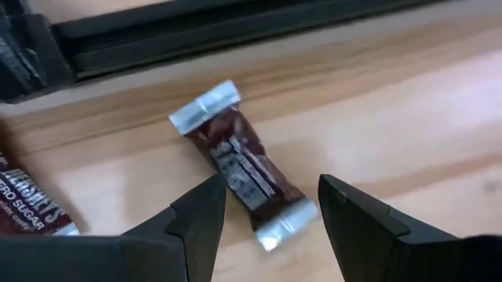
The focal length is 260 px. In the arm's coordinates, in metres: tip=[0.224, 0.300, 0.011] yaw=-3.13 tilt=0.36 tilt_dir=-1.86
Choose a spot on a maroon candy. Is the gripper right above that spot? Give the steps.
Maroon candy: at (242, 174)
Spot straight below the gripper: (274, 185)
Error right in the picture ~ -0.014 m
Error up in the picture ~ 0.005 m
Picture right, in the arm's axes = (cos(yaw), sin(yaw)) = (cos(-3.13), sin(-3.13)) = (-1.000, -0.012)
Picture up, in the arm's axes = (-sin(yaw), cos(yaw)) = (0.012, -1.000)
Move = error right * picture right + error up * picture up = -0.014 * (-1.000, -0.012) + 0.005 * (0.012, -1.000) = (0.014, -0.005) m
Goal = tip + move = (0.224, 0.300) + (0.014, -0.005) = (0.238, 0.295) m
Length of the move = sqrt(0.014**2 + (-0.005)**2) = 0.015 m
Lined up (within 0.02 m)? 0.015 < 0.02, so yes
